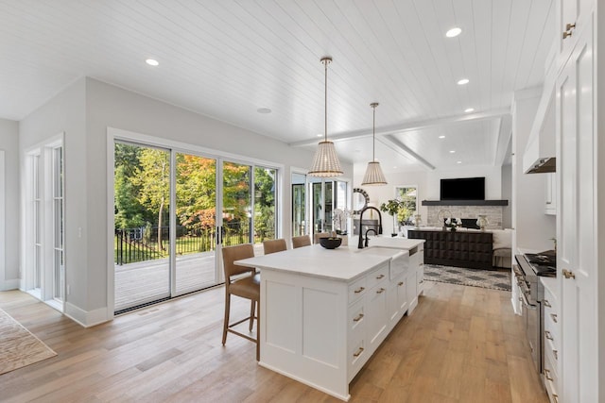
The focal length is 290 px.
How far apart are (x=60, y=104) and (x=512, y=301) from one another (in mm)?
6250

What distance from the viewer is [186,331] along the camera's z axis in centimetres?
301

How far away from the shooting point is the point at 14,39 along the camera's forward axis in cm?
240

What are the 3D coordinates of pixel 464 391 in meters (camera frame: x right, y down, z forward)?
(1.17, 1.37, 2.07)

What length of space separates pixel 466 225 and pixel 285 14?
10028 mm

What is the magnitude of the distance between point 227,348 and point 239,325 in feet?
1.77

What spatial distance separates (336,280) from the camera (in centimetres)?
196

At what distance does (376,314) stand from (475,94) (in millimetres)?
3042

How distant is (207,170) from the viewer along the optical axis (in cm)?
455

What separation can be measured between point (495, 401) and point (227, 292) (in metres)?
2.22

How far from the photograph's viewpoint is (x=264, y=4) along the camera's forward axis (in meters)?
2.03

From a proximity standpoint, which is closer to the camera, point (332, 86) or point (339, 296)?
point (339, 296)

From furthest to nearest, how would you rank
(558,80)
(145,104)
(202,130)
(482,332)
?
(202,130)
(145,104)
(482,332)
(558,80)

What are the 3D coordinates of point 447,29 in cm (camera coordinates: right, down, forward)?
(116, -138, 230)

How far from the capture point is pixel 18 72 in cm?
299

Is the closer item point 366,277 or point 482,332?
point 366,277

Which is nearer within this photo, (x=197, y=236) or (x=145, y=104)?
(x=145, y=104)

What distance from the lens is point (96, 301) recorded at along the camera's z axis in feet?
10.5

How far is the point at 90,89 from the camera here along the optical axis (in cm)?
311

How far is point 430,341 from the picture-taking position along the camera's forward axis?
2.86m

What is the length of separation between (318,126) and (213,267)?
118 inches

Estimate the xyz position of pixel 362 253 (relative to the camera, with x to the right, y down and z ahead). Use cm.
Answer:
(61, 53, 293)

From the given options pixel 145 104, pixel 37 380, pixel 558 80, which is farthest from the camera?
pixel 145 104
